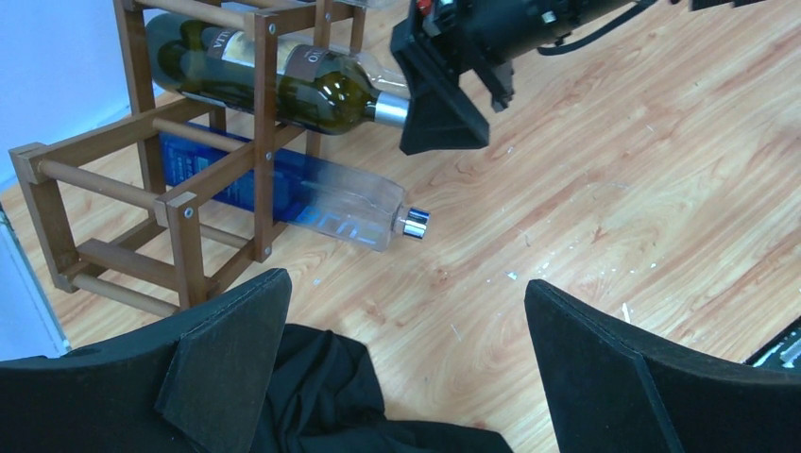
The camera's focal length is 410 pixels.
(1) What is the fingertip distance to the bottle at x=337, y=200? Round it.
Solution: roughly 11in
(2) Please estimate how far the rack at x=45, y=164 lies ahead of the gripper tips along its pointing axis. Round it.
Solution: roughly 5in
(3) Would you say the rack at x=45, y=164 is left or right of the gripper?
Solution: left
(4) Gripper needs to go left or right to reach the black cloth at x=324, y=417?
Solution: left
